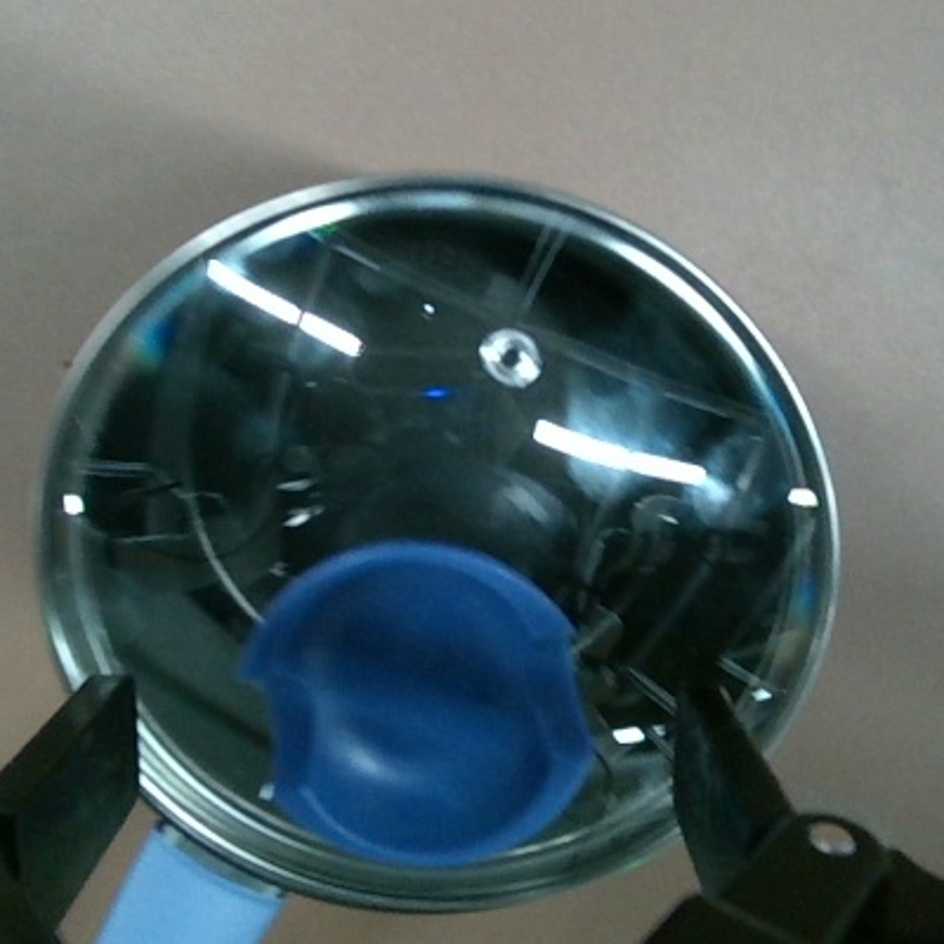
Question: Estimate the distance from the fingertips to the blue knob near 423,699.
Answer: Around 17 mm.

